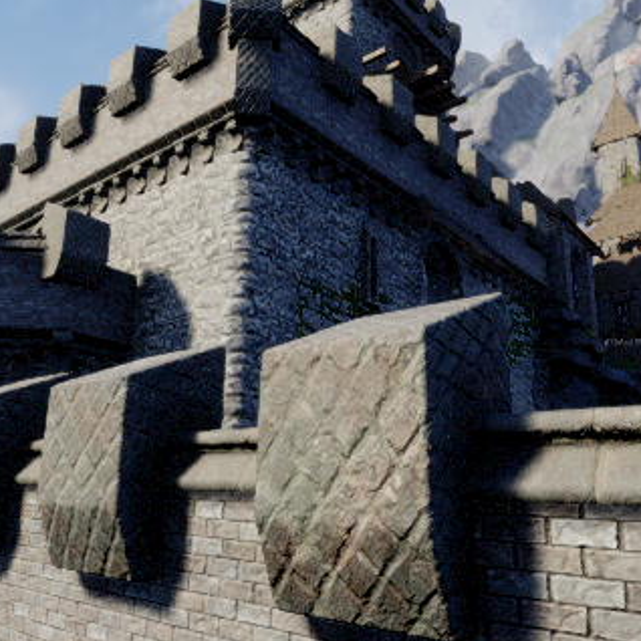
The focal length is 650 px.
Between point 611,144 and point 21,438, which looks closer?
point 21,438

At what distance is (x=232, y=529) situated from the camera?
518 centimetres

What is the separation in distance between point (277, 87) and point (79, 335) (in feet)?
27.4

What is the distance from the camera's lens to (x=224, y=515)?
17.3 feet

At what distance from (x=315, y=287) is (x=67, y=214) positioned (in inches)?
268

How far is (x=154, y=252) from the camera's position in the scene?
59.4 feet

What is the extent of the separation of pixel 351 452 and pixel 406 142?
62.8 feet

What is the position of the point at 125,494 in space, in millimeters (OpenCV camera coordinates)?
(-1714, 1522, 5470)

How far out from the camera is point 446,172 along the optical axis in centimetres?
2385

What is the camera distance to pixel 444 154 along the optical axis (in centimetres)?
2351

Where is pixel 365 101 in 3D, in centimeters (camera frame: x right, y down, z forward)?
(133, -686, 2064)

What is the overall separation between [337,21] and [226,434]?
3235cm

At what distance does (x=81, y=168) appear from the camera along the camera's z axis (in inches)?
833

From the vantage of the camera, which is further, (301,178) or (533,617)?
(301,178)

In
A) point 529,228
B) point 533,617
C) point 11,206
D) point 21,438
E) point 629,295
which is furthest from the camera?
point 629,295

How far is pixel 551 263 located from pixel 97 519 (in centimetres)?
2970

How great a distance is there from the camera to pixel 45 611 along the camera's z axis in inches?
259

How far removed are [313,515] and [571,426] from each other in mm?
1629

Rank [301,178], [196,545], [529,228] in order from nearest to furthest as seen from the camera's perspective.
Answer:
[196,545] < [301,178] < [529,228]

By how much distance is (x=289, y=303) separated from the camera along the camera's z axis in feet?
55.0

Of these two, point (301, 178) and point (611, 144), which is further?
point (611, 144)

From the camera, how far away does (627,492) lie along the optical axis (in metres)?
3.44

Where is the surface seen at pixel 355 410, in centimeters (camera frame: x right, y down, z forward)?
(20, 56, 406)
